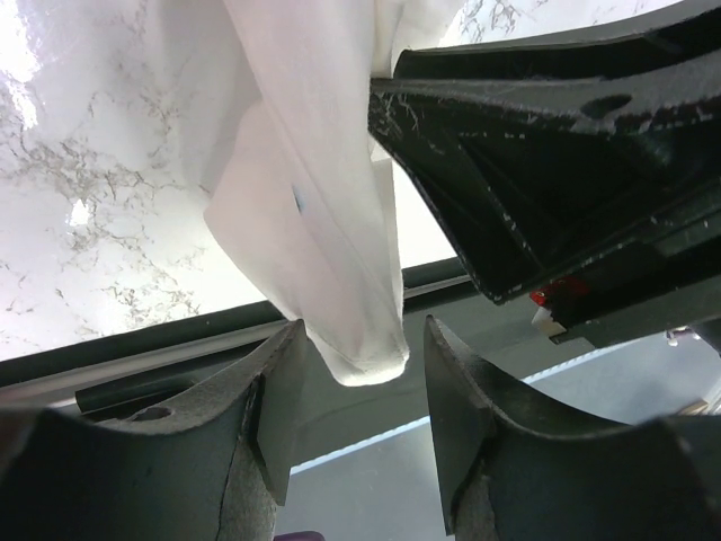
> Less than 70 mm between the lens and point (x=276, y=151)? (Y/N)
N
> What is the depth value of point (x=478, y=152)? Answer in a sentence.
I'd estimate 121 mm.
> ok so point (x=418, y=468) and point (x=674, y=316), which one is further away from the camera in this shot
Tell me briefly.
Point (x=418, y=468), I'd say.
